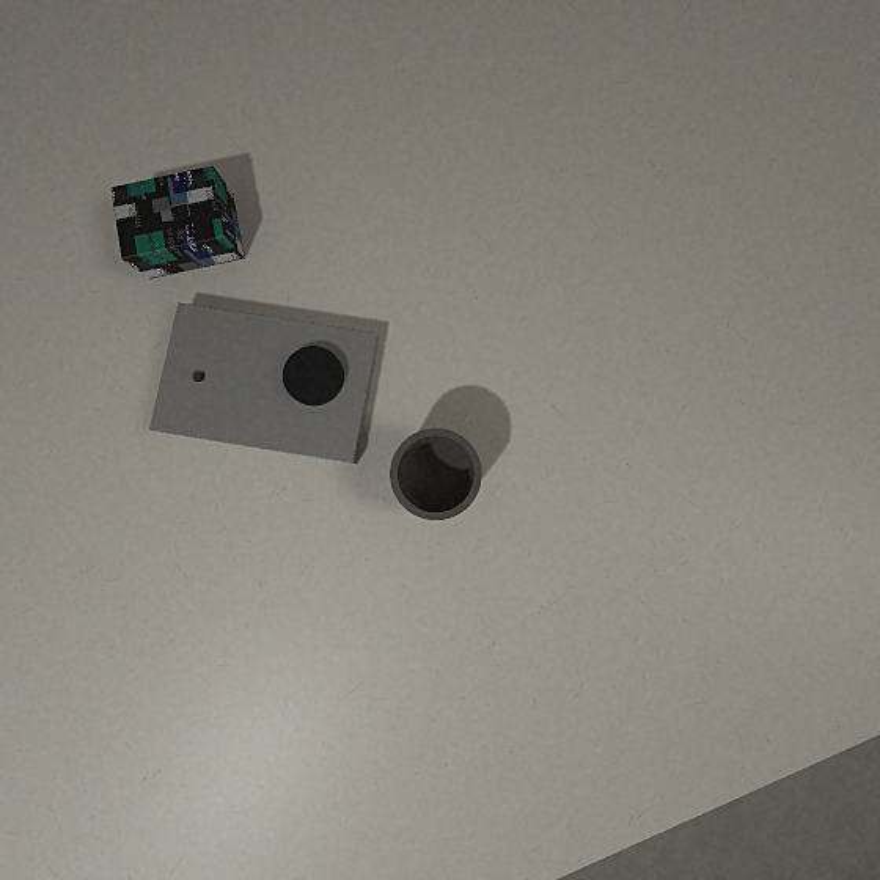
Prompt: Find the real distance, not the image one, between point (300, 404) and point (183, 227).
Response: 6.0 inches

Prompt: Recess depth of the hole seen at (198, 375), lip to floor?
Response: 0.4 inches

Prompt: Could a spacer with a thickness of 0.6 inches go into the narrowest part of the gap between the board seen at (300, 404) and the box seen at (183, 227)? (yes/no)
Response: Yes

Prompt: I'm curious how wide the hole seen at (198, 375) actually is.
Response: 0.4 inches

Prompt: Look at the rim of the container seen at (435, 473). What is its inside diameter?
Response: 2.0 inches

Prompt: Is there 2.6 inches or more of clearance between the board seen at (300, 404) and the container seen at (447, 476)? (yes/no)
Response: No

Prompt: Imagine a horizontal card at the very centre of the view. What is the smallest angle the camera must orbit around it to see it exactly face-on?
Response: 6 degrees

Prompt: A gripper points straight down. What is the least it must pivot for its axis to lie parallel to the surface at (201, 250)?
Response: 1 degree

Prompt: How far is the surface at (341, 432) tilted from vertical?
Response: 90 degrees

